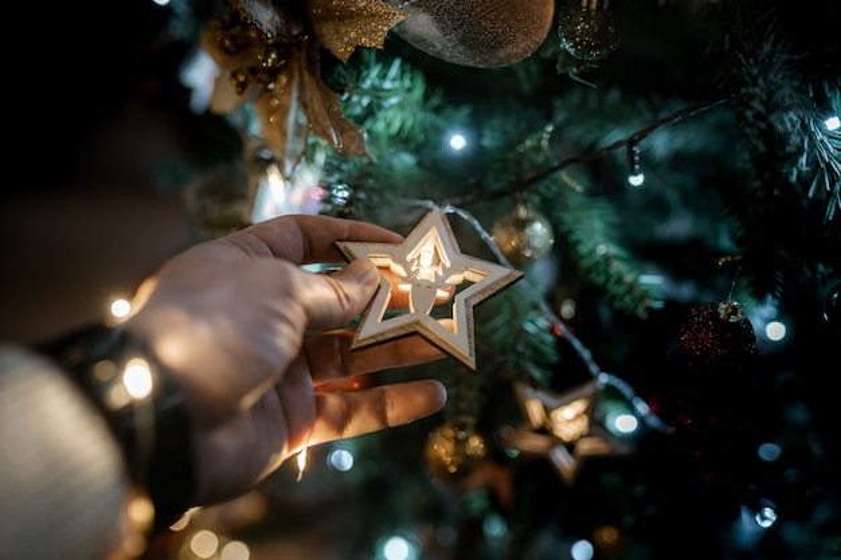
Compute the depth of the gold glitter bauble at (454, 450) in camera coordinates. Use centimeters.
51.1cm

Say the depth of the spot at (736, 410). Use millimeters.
438mm

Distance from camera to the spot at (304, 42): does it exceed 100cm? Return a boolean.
false

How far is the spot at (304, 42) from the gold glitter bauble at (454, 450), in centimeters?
26.1cm

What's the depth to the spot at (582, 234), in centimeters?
52.5cm

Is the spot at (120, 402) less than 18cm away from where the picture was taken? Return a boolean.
false

